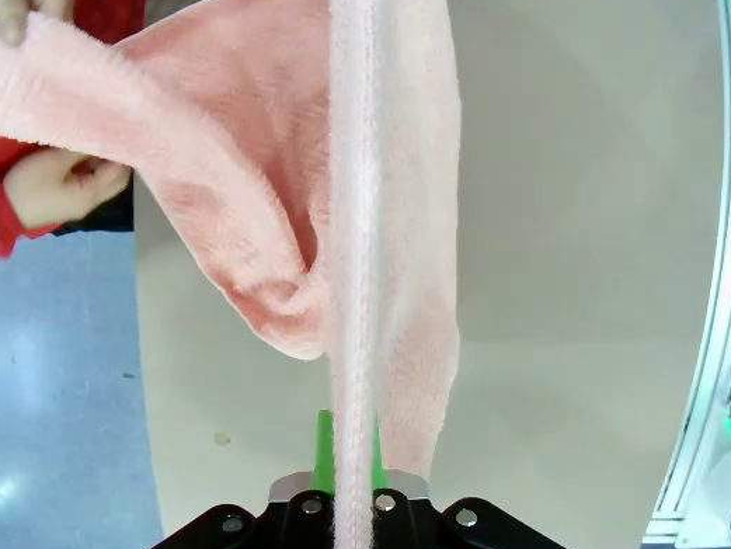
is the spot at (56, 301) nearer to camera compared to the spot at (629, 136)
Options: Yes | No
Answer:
No
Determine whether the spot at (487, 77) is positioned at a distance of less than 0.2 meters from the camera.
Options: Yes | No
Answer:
No
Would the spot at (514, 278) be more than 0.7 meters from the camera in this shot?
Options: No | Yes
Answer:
No
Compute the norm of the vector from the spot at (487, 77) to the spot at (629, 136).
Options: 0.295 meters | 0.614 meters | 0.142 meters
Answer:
0.142 meters
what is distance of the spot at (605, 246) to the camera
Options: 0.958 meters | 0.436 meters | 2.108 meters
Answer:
0.436 meters
